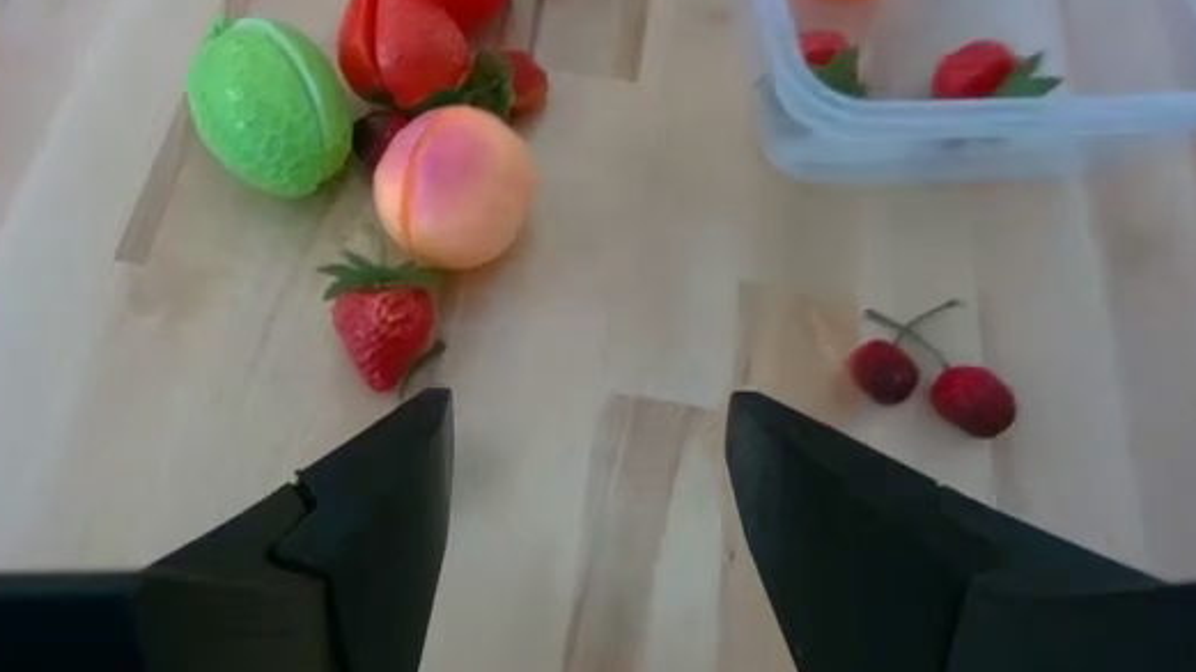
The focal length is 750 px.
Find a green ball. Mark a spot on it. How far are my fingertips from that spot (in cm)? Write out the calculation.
Where the fingertips would meet: at (594, 421), depth ≈ 11.0 cm
Green ball: at (269, 106), depth ≈ 24.1 cm
Forward = object depth - fingertip depth = 24.1 - 11.0 = 13.1 cm
Right of the fingertips ≈ -9.3 cm
Down from the fingertips ≈ -7.9 cm
Straight-line distance = √(forward² + right² + down²) = √(13.1² + (-9.3)² + (-7.9)²) = 17.9 cm
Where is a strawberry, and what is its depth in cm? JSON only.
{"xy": [379, 319], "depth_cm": 23.1}
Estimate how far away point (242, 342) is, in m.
0.25
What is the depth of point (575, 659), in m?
0.22
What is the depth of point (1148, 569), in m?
0.23
